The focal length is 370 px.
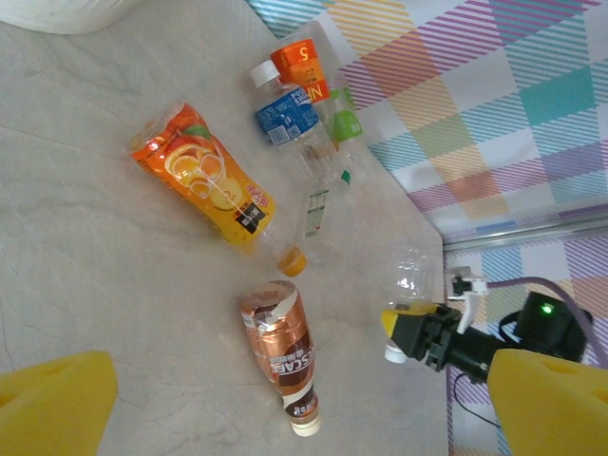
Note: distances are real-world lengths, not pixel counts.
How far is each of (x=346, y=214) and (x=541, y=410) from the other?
0.511 meters

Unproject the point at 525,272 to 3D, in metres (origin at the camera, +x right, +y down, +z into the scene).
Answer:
(0.527, 0.099, 0.857)

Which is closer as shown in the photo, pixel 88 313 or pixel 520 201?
pixel 88 313

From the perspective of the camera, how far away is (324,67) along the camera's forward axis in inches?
22.43

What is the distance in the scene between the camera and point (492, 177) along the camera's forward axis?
744mm

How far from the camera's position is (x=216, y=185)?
1.029 feet

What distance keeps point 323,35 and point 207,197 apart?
13.47 inches

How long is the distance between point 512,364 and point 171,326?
284mm

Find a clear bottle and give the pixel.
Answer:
(416, 280)

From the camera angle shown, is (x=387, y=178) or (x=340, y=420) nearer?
(x=340, y=420)

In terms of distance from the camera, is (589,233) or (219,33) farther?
(589,233)

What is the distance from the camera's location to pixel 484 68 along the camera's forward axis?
1.758 ft

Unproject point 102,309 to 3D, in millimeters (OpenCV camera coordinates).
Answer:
(-146, 59, 274)

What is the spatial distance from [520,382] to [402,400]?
1.981 ft

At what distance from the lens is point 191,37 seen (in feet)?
1.306

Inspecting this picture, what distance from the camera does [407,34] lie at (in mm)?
508

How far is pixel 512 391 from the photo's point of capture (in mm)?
85

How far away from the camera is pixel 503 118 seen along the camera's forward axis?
0.609 metres
